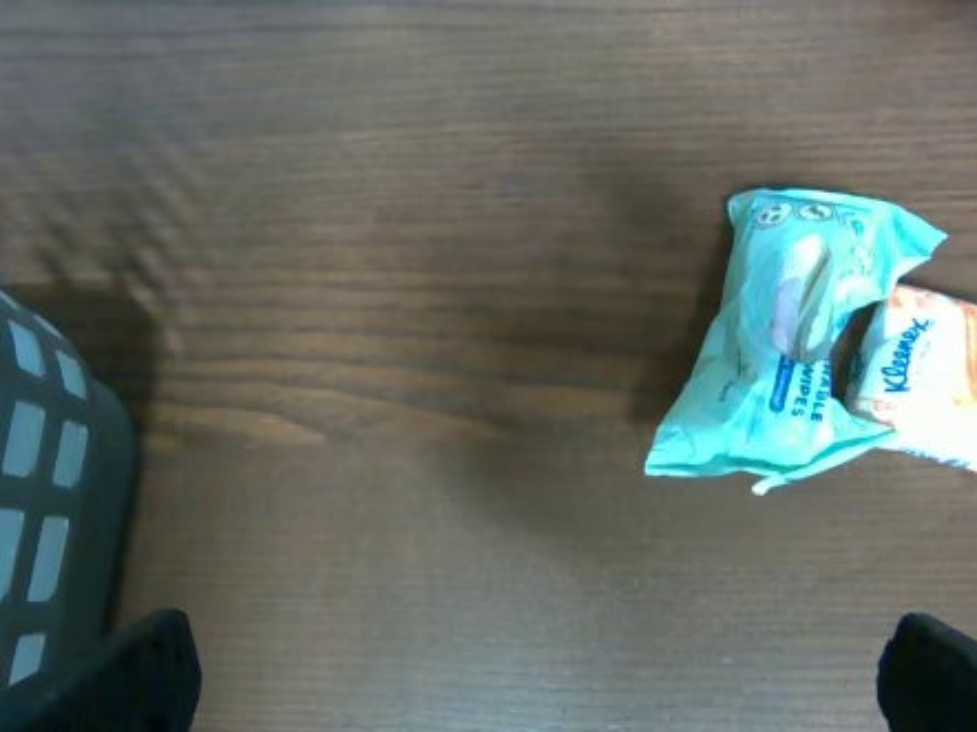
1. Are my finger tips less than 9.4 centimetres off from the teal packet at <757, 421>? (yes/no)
no
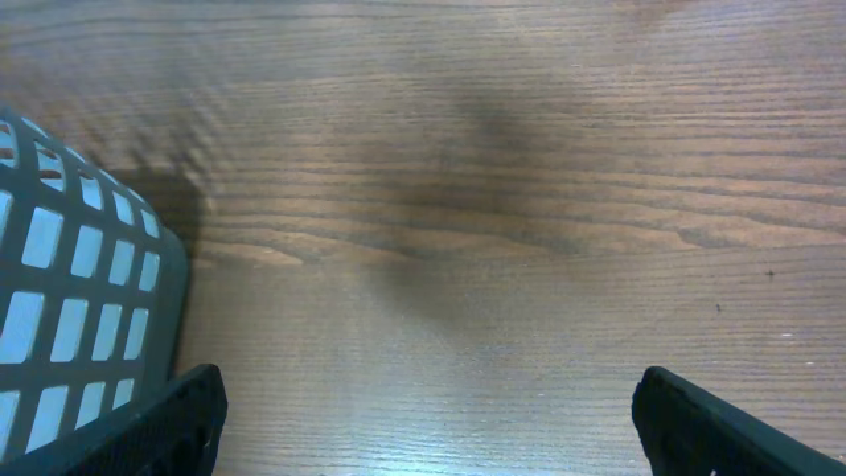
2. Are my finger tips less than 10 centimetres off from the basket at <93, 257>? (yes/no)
no
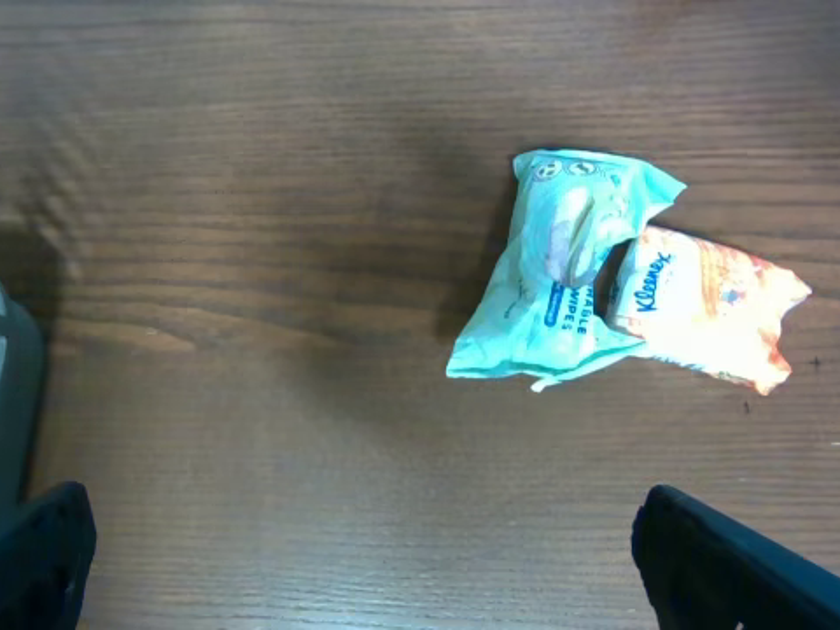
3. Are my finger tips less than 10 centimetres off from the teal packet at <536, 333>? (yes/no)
no
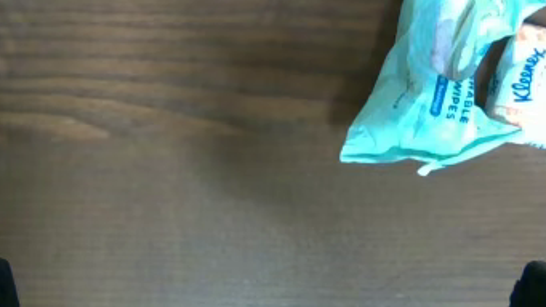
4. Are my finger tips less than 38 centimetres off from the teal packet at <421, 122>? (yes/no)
yes
